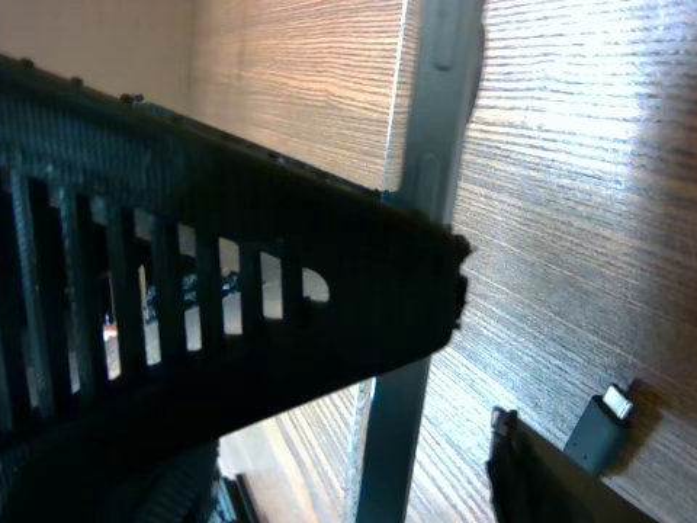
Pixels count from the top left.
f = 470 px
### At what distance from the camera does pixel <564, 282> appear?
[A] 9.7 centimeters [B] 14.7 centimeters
B

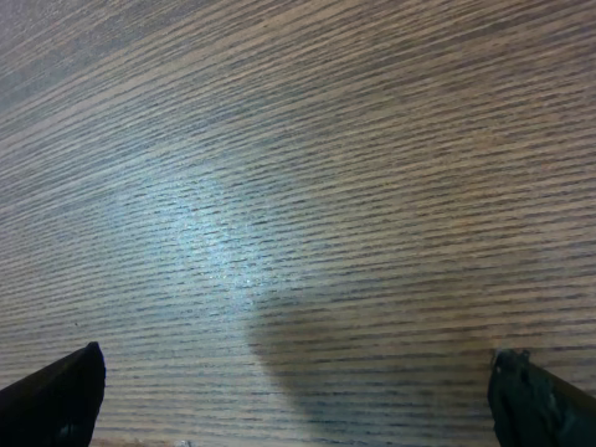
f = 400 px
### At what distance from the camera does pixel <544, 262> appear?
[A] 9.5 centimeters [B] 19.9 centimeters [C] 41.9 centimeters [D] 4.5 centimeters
A

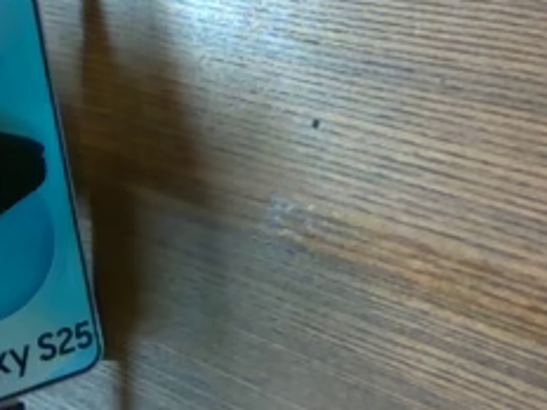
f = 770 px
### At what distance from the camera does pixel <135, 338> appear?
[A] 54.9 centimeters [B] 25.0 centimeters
B

